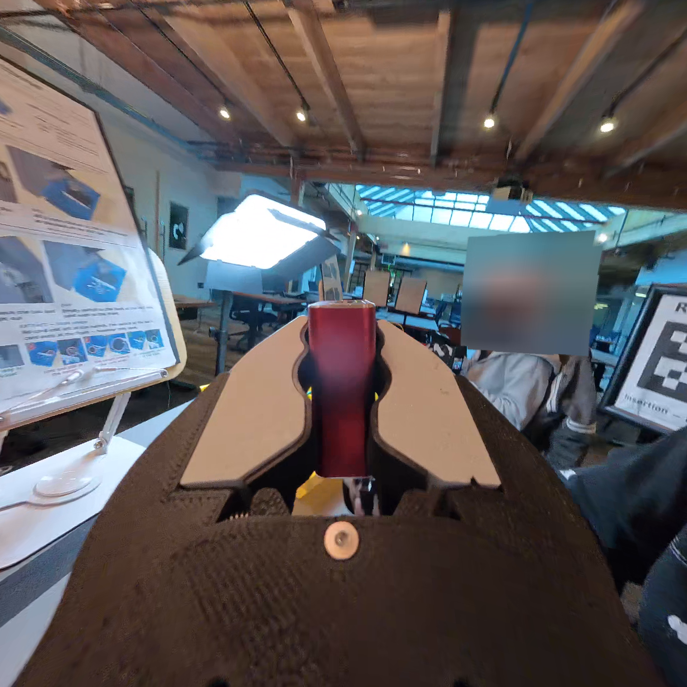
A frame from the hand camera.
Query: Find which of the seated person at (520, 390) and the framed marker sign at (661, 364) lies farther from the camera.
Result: The seated person
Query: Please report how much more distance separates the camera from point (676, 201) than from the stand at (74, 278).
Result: ~356.3 cm
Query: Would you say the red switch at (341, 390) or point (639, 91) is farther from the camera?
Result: Point (639, 91)
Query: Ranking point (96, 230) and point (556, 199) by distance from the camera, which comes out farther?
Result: Point (556, 199)
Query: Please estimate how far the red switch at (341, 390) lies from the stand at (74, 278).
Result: ~46.3 cm
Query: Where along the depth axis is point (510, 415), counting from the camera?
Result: ~99.9 cm
